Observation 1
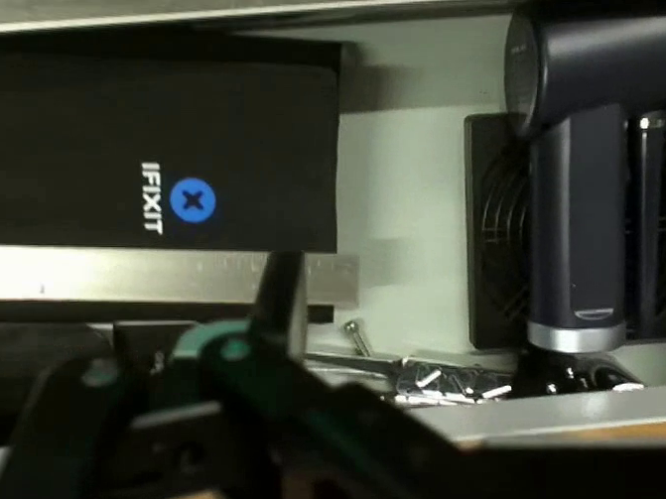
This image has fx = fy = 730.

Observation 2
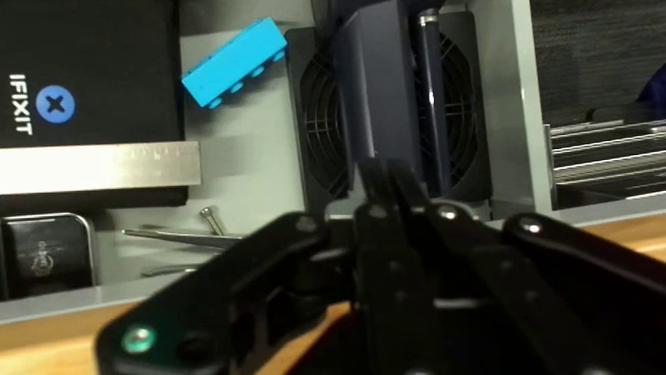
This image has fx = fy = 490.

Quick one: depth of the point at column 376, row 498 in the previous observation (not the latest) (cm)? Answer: 8
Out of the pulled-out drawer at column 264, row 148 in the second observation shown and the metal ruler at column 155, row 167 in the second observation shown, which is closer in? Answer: metal ruler
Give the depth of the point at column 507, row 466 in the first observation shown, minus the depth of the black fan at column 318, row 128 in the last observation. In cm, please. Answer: -24
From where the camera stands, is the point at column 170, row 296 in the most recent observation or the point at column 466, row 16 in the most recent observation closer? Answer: point at column 170, row 296 in the most recent observation
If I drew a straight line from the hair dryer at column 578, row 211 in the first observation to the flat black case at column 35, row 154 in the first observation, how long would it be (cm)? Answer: 25
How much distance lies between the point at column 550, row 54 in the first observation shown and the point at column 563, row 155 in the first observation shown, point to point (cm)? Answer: 5
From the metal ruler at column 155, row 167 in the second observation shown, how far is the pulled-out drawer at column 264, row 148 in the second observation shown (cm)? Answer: 8
